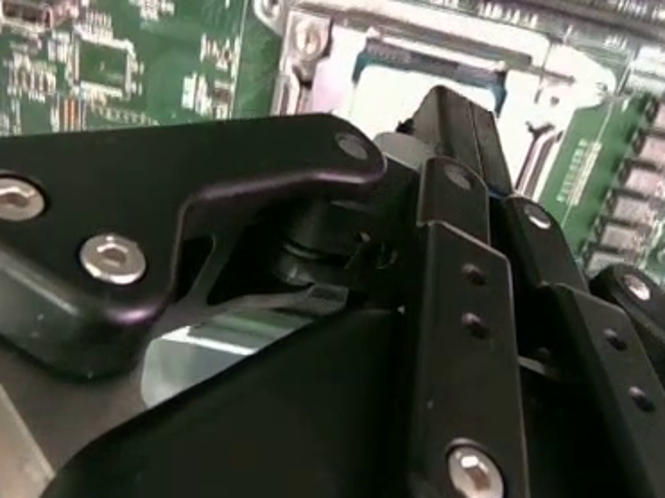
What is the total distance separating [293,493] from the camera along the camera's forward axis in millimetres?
66

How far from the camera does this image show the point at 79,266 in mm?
72

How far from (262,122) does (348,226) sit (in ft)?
0.067

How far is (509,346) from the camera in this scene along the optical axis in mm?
82

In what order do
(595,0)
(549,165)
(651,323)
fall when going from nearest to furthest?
(651,323) < (595,0) < (549,165)

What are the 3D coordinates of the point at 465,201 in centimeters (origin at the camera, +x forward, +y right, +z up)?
(11.4, 2.2, 0.8)

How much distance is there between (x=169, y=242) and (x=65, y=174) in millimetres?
14

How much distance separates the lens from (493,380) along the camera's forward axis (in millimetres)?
75

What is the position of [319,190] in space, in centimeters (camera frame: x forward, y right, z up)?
(10.4, -0.2, 0.9)

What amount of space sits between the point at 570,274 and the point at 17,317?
0.256ft

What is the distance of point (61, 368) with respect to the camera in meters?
0.075

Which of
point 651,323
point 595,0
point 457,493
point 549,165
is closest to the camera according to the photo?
point 457,493

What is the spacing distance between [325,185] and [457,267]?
0.078 ft

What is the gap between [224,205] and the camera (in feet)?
0.303

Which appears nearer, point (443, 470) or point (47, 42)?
point (443, 470)

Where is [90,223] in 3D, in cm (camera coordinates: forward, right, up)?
(7.7, -2.5, 0.3)

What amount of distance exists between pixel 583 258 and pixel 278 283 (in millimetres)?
145

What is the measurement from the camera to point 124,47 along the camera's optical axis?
0.206 m

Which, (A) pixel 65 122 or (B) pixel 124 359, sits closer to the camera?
(B) pixel 124 359

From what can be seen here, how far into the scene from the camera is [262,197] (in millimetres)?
97

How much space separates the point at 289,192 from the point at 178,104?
0.126 metres

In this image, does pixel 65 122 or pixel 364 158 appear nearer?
pixel 364 158

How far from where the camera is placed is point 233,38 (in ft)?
0.655
